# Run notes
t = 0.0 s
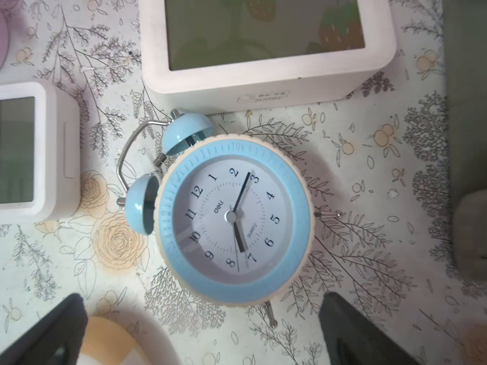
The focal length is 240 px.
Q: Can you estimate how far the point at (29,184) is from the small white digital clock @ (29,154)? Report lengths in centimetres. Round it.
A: approx. 2 centimetres
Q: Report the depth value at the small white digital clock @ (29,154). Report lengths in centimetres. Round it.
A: approx. 14 centimetres
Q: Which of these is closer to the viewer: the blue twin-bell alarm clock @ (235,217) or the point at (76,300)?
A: the point at (76,300)
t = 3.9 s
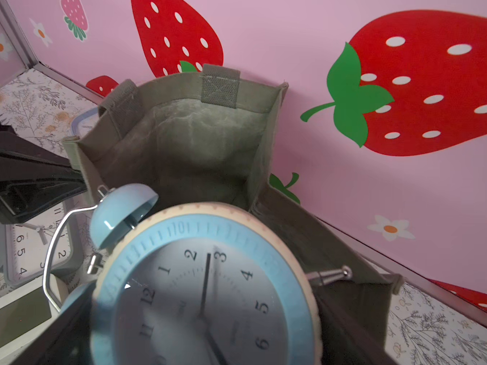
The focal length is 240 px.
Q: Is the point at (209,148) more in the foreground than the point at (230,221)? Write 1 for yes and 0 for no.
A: 0
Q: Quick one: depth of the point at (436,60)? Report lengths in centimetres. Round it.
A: approx. 27 centimetres
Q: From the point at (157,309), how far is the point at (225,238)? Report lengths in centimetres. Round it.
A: approx. 3 centimetres
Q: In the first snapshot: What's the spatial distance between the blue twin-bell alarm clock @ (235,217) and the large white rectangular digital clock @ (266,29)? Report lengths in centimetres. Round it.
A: approx. 10 centimetres
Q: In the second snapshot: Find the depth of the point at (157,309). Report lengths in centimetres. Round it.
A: approx. 8 centimetres
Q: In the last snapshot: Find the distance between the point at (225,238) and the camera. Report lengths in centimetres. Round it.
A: approx. 8 centimetres
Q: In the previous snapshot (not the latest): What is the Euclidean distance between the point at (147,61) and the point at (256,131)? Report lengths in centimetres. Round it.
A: approx. 9 centimetres
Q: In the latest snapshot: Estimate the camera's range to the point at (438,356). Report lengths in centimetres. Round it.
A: approx. 43 centimetres
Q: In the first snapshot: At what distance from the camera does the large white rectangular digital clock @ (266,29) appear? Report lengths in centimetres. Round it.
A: approx. 14 centimetres
